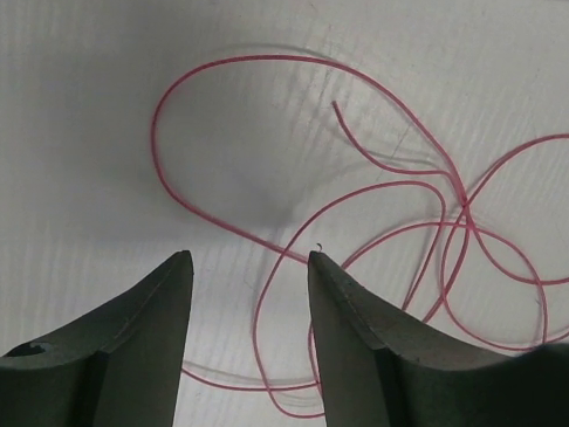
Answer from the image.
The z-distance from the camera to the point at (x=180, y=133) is 14.6 centimeters.
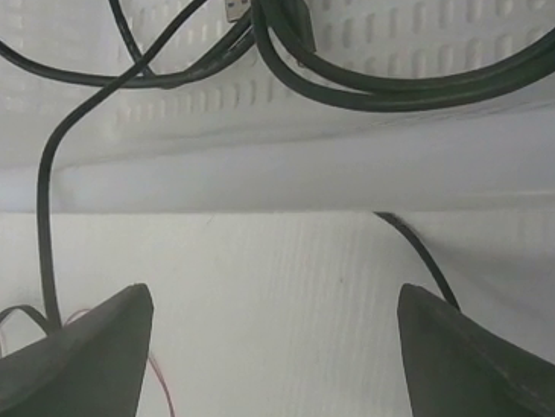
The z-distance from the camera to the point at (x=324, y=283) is 23.2 centimeters.
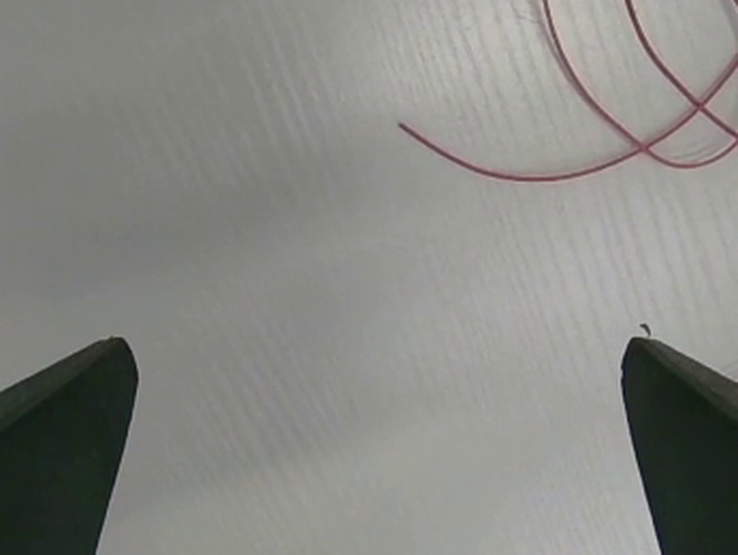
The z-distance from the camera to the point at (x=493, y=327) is 25.8 centimeters.
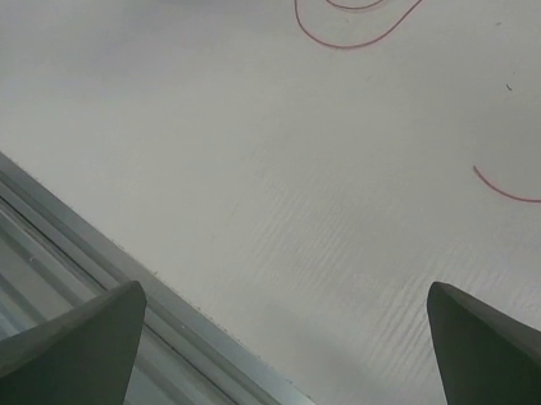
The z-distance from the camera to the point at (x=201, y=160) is 37.2 centimeters.
